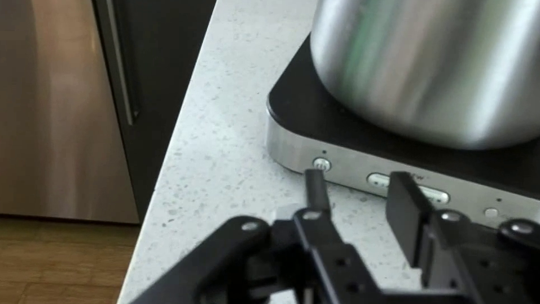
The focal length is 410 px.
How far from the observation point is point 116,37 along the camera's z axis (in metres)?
0.795

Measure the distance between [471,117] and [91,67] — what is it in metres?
0.820

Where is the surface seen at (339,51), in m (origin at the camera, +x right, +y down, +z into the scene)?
(0.036, -0.052, 0.215)

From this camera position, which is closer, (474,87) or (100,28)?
(474,87)

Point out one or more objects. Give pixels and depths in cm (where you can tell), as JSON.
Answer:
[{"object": "grey-white counter", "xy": [210, 176], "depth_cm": 23.3}, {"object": "round power button", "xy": [321, 164]}, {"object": "long oval button", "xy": [433, 194]}, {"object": "small round button", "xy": [491, 212], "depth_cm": 20.1}]

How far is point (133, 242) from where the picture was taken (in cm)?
122.3

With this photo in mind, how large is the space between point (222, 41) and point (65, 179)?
34.92 inches

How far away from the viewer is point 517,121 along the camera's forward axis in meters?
0.194

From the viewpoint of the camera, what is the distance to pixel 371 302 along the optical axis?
0.266 ft

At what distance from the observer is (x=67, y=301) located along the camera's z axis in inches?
42.30

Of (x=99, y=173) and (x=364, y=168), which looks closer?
(x=364, y=168)

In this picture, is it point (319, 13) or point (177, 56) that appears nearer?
point (319, 13)

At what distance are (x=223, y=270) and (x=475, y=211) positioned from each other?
154 mm

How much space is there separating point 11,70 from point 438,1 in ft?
3.026

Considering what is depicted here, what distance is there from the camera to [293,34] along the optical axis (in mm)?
379

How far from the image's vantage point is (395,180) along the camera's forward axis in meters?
0.159

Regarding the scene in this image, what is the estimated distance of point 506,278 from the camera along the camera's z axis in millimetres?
90

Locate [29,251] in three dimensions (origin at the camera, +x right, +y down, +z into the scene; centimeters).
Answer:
(-66.8, 27.7, 116.6)
